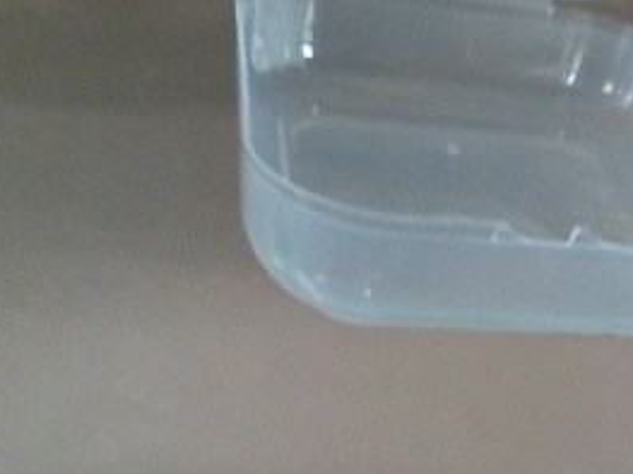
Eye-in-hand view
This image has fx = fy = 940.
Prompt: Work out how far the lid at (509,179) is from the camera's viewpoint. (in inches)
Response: The lid at (509,179) sits about 9.5in away.

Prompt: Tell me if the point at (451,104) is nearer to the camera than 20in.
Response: yes

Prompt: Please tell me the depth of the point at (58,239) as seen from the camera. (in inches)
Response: Its depth is about 12.2in.

